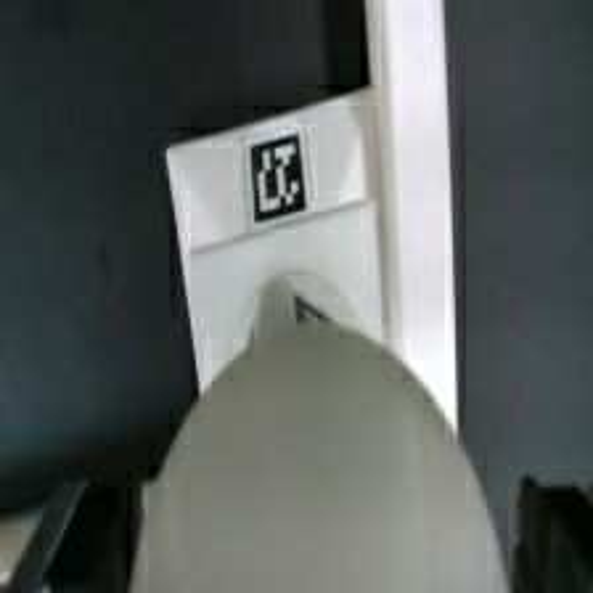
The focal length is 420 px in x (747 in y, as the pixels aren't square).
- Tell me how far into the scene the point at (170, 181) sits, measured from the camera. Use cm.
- 17.3 cm.
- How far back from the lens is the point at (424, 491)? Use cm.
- 6.6 cm.
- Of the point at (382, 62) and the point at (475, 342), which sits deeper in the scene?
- The point at (475, 342).
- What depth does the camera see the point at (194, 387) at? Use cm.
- 19.6 cm.
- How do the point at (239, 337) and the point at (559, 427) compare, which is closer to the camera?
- The point at (239, 337).
